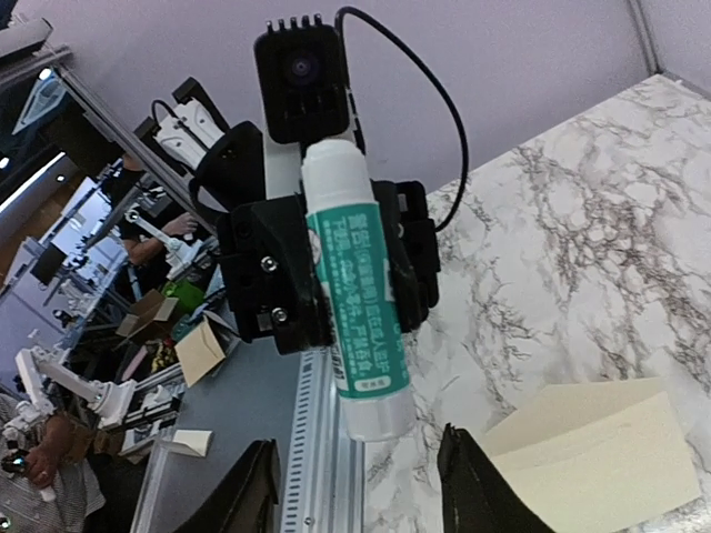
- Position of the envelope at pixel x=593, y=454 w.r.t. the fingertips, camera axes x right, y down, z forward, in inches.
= (8.9, 4.9, 7.0)
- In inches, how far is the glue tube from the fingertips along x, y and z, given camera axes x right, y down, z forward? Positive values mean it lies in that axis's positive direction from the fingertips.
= (-0.1, -2.4, -0.1)
